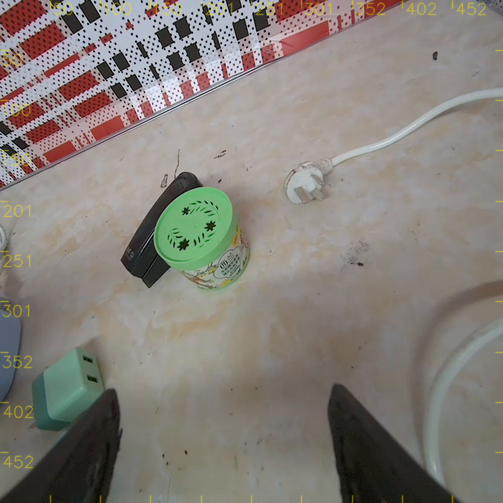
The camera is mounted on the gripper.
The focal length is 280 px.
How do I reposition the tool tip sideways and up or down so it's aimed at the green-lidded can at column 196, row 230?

Left by 0.015 meters, then up by 0.000 meters

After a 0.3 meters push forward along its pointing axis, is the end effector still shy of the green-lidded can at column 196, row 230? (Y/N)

N

